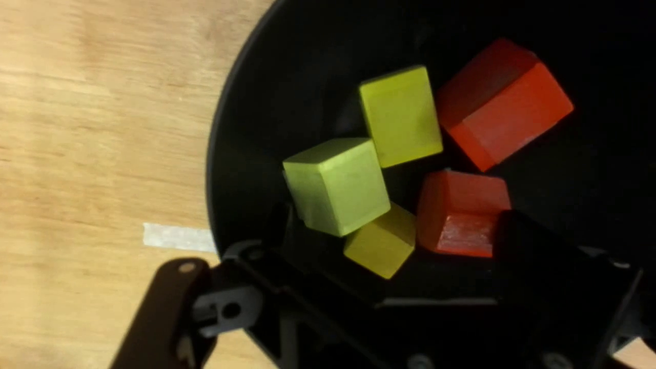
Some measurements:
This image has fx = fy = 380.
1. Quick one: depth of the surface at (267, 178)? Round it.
It's 16 centimetres away.
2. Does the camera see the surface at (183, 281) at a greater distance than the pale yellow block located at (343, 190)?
no
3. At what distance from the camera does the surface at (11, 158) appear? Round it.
Roughly 18 centimetres from the viewpoint.
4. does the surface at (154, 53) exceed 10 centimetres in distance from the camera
yes
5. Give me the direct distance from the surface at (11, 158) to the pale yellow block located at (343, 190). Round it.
I'd say 17 centimetres.
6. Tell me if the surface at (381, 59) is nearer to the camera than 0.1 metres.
no
